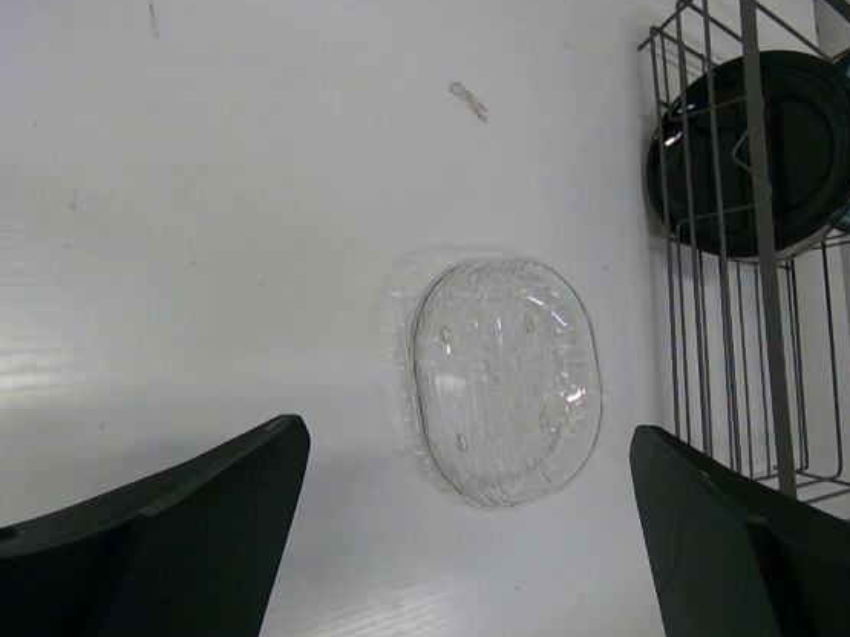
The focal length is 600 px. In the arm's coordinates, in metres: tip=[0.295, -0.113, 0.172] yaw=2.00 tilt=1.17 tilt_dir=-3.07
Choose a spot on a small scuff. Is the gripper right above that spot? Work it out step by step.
Small scuff: at (461, 92)
Going straight down, the gripper lands at: (254, 443)
Error right in the image ~ 0.107 m
Error up in the image ~ 0.215 m
Image right, in the arm's axes = (cos(yaw), sin(yaw)) = (cos(2.00), sin(2.00)) = (-0.416, 0.909)
Image up, in the arm's axes = (-sin(yaw), cos(yaw)) = (-0.909, -0.416)
Move = error right * image right + error up * image up = 0.107 * (-0.416, 0.909) + 0.215 * (-0.909, -0.416) = (-0.240, 0.008) m
New position = tip + move = (0.295, -0.113) + (-0.240, 0.008) = (0.055, -0.105) m
Distance to move = sqrt((-0.240)**2 + 0.008**2) = 0.240 m
Lined up (within 0.02 m)? 0.240 >= 0.02, so no
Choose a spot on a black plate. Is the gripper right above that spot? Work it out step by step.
Black plate: at (821, 138)
Going straight down, the gripper lands at: (254, 443)
Error right in the image ~ 0.323 m
Error up in the image ~ 0.211 m
Image right, in the arm's axes = (cos(yaw), sin(yaw)) = (cos(2.00), sin(2.00)) = (-0.416, 0.909)
Image up, in the arm's axes = (-sin(yaw), cos(yaw)) = (-0.909, -0.416)
Move = error right * image right + error up * image up = 0.323 * (-0.416, 0.909) + 0.211 * (-0.909, -0.416) = (-0.326, 0.206) m
New position = tip + move = (0.295, -0.113) + (-0.326, 0.206) = (-0.031, 0.093) m
Distance to move = sqrt((-0.326)**2 + 0.206**2) = 0.386 m
Lined up (within 0.02 m)? 0.386 >= 0.02, so no
